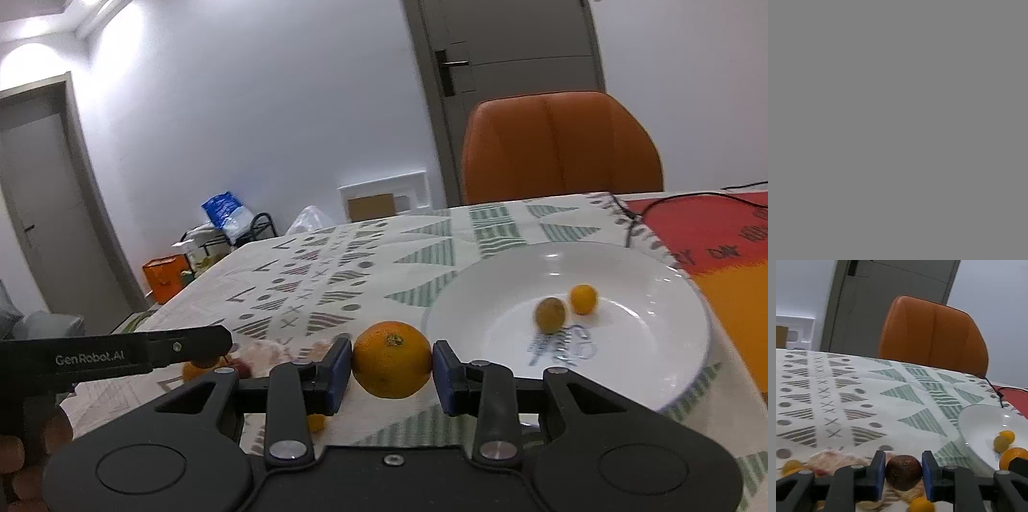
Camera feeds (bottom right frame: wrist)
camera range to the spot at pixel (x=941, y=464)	0.290 metres.
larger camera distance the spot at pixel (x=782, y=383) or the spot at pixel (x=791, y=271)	The spot at pixel (x=791, y=271).
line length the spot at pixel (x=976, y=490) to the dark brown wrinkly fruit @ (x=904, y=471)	0.054 metres.
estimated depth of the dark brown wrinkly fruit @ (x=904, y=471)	0.125 metres.
